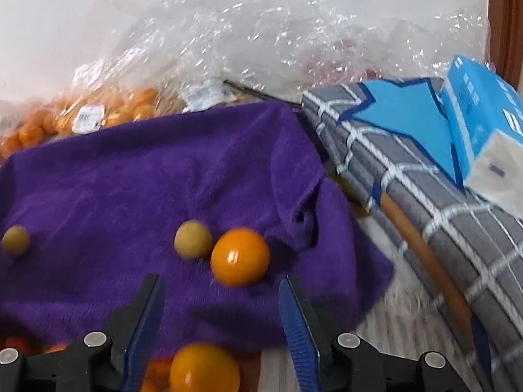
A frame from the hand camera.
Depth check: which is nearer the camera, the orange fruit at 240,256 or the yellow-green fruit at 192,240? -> The orange fruit
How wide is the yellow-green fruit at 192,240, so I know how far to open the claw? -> About 25 mm
